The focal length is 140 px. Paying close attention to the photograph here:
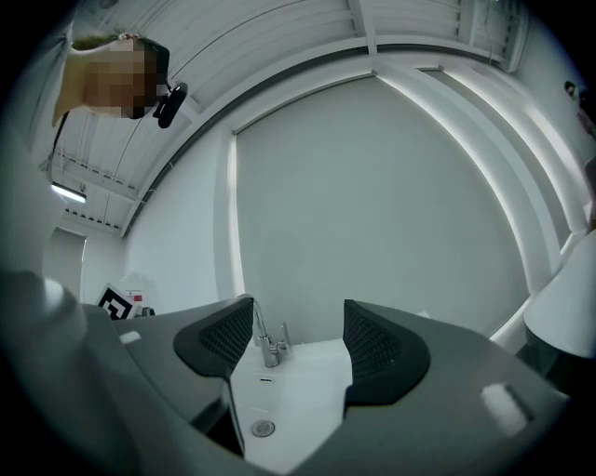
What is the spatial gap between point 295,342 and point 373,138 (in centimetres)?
112.7

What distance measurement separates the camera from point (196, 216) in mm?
763

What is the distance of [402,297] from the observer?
447 millimetres

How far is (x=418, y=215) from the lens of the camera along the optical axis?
0.493m

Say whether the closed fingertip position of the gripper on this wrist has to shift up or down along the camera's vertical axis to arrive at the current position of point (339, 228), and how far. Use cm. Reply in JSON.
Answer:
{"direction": "up", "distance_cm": 7.9}

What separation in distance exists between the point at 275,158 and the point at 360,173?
1.820 ft

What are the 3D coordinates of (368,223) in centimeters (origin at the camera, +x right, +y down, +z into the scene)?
(29.4, -4.5, 56.6)

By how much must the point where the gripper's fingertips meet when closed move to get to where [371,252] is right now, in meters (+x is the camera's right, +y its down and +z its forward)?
(0.299, 0.022, 0.429)

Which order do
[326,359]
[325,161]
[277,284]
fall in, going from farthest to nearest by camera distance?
[325,161] → [277,284] → [326,359]

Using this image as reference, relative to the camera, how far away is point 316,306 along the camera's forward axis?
1.836 ft

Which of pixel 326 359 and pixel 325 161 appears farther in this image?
pixel 325 161

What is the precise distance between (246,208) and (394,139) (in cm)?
95.6

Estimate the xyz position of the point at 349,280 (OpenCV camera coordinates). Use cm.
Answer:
(20.4, 18.9, 54.0)

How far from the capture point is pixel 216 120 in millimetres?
1146

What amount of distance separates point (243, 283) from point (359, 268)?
59.1 centimetres

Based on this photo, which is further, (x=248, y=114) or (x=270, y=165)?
(x=248, y=114)

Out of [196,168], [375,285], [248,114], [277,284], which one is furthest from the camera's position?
[248,114]

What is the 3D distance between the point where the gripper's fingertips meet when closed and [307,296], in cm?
52.5

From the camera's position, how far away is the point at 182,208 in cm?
87.2

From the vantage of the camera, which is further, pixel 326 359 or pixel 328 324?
pixel 328 324

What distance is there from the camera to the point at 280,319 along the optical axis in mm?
597

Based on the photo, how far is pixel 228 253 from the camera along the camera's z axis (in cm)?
70.8

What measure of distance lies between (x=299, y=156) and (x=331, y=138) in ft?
0.743

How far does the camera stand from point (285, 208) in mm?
731

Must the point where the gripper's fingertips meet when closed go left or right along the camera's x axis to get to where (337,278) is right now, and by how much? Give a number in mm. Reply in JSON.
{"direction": "right", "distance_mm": 165}

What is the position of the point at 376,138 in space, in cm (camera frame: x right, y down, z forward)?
(43.1, -53.3, 64.0)

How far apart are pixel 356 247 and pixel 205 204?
2.833 ft
